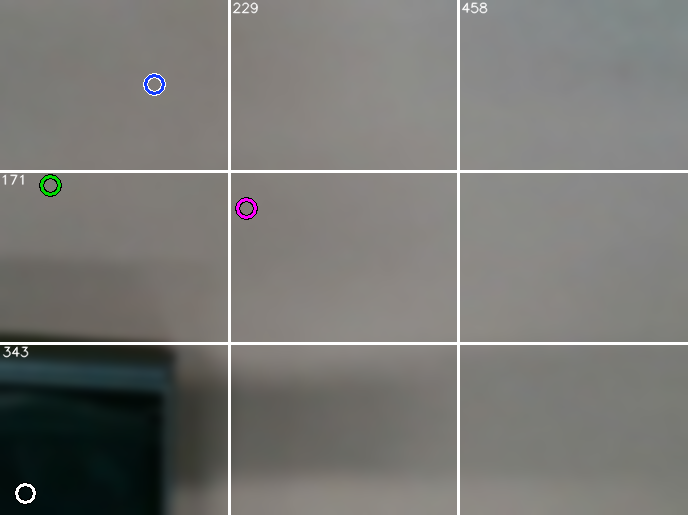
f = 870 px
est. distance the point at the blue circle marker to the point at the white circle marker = 10.1 centimeters
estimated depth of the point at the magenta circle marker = 19.6 centimeters
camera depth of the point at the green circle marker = 19.1 centimeters
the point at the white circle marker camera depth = 19.9 centimeters
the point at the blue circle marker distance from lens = 18.5 centimeters
